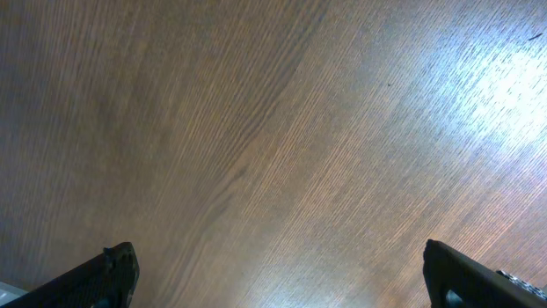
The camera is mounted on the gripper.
From the camera, how far is the spot at (74, 210)? Answer in m. Answer: 0.328
What's the depth of the spot at (287, 43) in this frame? Answer in m. Answer: 0.256
the camera and the spot at (60, 43) less than 0.1 meters apart? Answer: Nope
Give the depth of the spot at (509, 151) relative to the camera. Answer in m. Answer: 0.282
Q: distance between the spot at (287, 43) and the spot at (294, 78)? Answer in m. Answer: 0.032
Judging from the image, how far is the spot at (265, 133) from the spot at (60, 43)? Answer in m. Answer: 0.209
